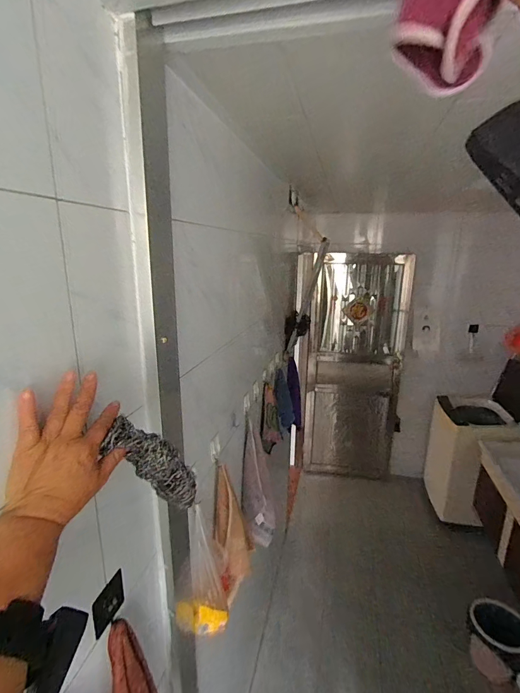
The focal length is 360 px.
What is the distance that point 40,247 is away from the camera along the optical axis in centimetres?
37.7

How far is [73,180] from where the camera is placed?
411 mm

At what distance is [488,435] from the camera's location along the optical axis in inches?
84.16

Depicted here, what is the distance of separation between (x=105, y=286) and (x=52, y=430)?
8.08 inches

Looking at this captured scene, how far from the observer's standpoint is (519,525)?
6.221 feet

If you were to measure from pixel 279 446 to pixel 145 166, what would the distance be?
2191 mm

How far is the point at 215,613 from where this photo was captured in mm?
814

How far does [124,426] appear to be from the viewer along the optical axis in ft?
1.39

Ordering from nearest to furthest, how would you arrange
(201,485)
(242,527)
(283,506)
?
(201,485), (242,527), (283,506)

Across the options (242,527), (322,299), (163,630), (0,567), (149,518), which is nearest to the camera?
(0,567)

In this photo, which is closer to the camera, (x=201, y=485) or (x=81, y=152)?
(x=81, y=152)

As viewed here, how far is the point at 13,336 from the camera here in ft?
1.16

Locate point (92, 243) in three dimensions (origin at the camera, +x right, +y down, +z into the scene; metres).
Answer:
(-0.213, -0.131, 0.453)

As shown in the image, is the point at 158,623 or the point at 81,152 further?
the point at 158,623

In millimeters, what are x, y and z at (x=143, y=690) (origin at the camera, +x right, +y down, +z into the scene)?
(-187, 553, 573)

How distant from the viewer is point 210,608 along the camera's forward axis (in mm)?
810

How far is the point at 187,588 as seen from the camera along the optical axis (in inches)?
30.87

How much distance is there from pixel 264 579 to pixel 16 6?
2.45 m

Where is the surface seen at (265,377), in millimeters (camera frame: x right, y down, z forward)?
(23, 132, 1509)

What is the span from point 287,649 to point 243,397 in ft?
5.65

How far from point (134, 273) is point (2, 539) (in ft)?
1.17

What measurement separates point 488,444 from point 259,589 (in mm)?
1591

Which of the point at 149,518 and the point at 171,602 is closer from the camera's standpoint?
the point at 149,518
